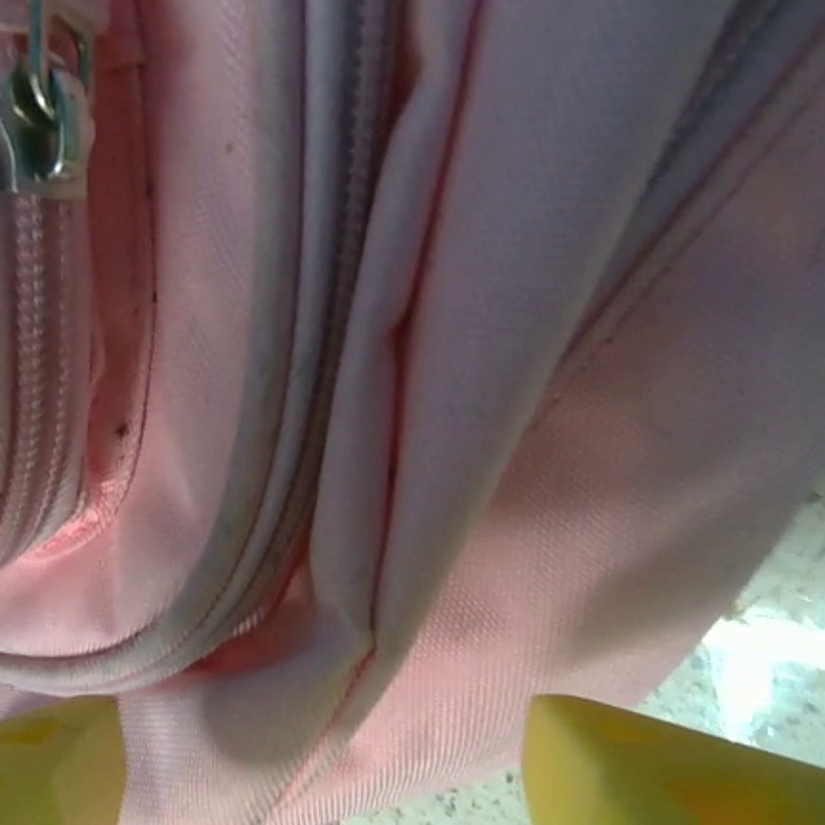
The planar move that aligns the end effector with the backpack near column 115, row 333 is 2.5 centimetres left and 4.5 centimetres up.
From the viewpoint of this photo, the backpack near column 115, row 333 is 9.1 centimetres away.
